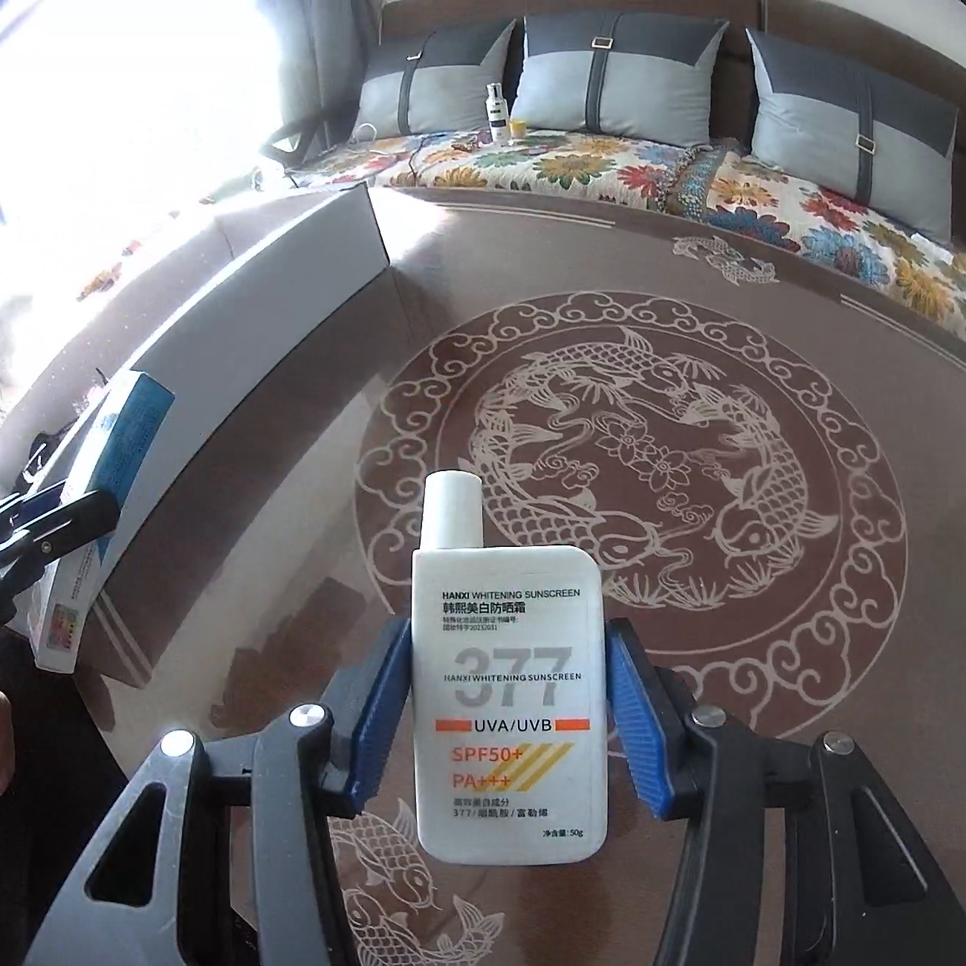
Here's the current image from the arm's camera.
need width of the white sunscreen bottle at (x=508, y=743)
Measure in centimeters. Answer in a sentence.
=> The width across the white sunscreen bottle at (x=508, y=743) works out to 4.7 cm.
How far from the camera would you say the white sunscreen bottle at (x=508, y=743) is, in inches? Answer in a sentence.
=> Along the camera's viewing axis, the white sunscreen bottle at (x=508, y=743) is 3.9 in out.
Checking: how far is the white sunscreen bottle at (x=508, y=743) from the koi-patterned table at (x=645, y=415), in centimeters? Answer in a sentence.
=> The white sunscreen bottle at (x=508, y=743) and the koi-patterned table at (x=645, y=415) sit about 22.7 cm from each other.
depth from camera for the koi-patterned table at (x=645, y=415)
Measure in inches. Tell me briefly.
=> The koi-patterned table at (x=645, y=415) sits 10.8 in from the camera.
